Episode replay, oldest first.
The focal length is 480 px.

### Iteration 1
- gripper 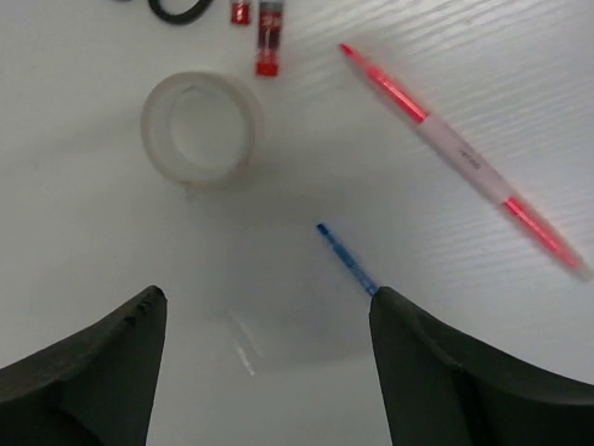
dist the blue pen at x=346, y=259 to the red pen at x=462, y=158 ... 0.066 m

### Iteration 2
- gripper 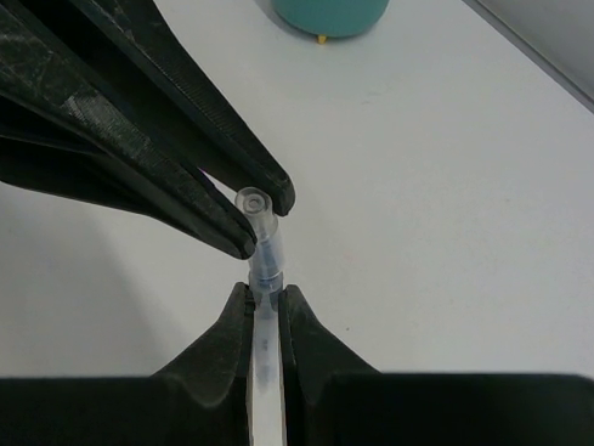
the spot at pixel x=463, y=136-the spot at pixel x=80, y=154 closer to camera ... The spot at pixel x=80, y=154

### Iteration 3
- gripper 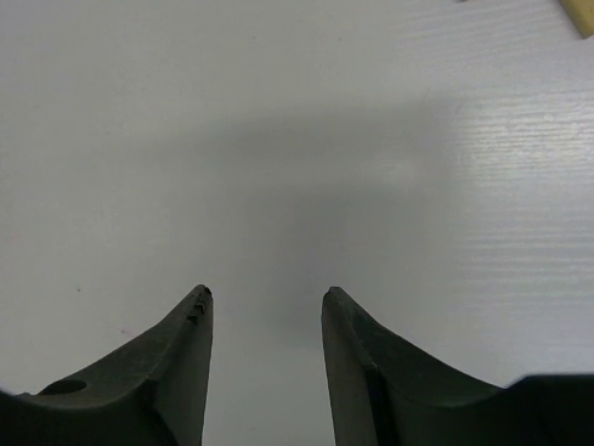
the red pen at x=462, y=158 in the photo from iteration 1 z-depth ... 0.199 m
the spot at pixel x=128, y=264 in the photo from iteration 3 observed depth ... 0.307 m
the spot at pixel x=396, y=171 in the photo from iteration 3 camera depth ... 0.255 m
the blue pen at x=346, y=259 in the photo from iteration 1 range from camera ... 0.221 m
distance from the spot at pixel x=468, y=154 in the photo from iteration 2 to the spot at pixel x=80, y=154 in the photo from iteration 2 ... 0.457 m
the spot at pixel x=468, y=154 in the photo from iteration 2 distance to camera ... 0.506 m
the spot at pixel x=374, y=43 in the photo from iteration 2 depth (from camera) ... 0.574 m
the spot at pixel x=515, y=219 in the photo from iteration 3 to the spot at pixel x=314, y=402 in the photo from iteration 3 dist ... 0.155 m
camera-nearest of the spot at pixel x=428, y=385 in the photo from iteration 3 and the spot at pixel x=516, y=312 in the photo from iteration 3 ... The spot at pixel x=428, y=385 in the photo from iteration 3
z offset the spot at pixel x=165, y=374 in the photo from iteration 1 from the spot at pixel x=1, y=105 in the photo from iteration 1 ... 0.038 m
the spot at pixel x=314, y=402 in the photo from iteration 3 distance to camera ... 0.288 m
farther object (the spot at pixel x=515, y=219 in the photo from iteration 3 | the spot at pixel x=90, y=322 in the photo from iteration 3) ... The spot at pixel x=90, y=322 in the photo from iteration 3
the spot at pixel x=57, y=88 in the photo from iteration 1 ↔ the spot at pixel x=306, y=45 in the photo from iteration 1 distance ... 0.117 m
